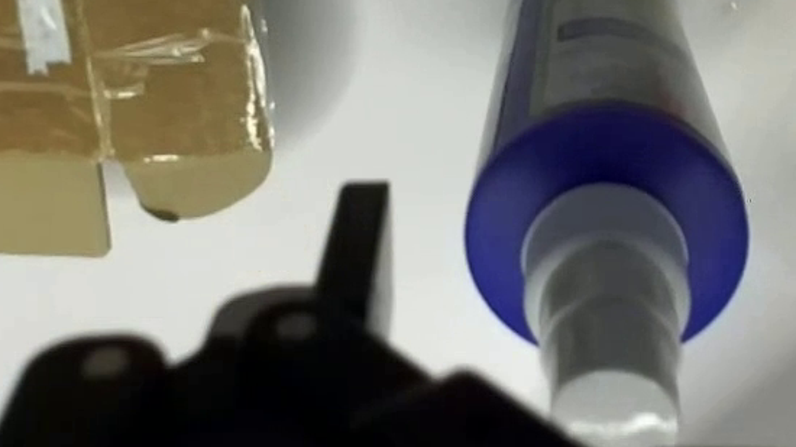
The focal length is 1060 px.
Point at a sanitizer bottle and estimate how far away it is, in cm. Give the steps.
Position in the image: (604, 210)
Endpoints: (477, 176), (747, 235)
Apparent size = √((747 - 477)² + (235 - 176)²) = 276 px
Actual size ≈ 4.9 cm
Depth = focal length × actual size / apparent size = 1060 × 4.9 / 276 = 18.8 cm
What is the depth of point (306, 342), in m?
0.112
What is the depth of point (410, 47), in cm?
32.4
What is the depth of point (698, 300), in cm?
18.7
